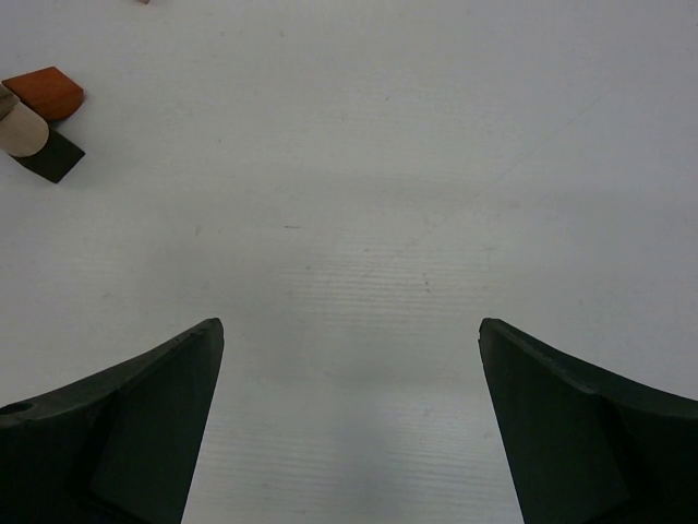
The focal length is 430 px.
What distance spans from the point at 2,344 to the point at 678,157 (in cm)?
45.9

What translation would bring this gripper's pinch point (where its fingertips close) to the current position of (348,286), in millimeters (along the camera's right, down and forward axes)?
(-5, -7, 126)

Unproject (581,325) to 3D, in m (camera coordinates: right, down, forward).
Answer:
(0.142, 0.036, 0.270)

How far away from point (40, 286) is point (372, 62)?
10.54 inches

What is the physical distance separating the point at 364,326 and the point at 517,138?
0.17m

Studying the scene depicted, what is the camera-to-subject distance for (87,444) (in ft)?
0.24

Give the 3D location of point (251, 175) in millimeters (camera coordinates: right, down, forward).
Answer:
(-72, -63, 288)

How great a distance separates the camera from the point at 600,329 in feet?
0.89

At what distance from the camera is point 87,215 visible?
0.927ft

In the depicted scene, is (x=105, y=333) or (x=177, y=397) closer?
(x=177, y=397)

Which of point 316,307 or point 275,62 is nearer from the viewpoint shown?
point 316,307

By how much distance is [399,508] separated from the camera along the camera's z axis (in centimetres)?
25.0

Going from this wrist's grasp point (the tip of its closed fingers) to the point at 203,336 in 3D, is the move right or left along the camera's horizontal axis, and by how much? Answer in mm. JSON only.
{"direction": "left", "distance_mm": 46}

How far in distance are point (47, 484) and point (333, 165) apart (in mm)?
249

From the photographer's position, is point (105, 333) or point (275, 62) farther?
point (275, 62)

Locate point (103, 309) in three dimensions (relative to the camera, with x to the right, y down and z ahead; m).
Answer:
(-0.162, 0.026, 0.271)

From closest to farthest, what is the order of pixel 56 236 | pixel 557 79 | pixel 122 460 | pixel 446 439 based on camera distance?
pixel 122 460
pixel 446 439
pixel 56 236
pixel 557 79

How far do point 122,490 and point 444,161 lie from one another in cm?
25.9

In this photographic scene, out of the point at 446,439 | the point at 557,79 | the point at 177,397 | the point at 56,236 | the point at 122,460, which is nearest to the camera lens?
the point at 122,460

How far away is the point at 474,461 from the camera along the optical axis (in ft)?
0.84

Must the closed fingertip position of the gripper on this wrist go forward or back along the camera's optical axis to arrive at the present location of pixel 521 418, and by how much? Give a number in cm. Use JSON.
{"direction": "back", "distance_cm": 3.6}

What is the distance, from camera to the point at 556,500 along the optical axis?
0.10m

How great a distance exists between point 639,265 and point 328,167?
0.21 metres

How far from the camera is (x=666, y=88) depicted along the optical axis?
0.30 m

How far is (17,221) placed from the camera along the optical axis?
28.1 centimetres

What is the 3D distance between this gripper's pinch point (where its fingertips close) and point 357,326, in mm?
122

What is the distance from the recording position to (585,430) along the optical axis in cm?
8.3
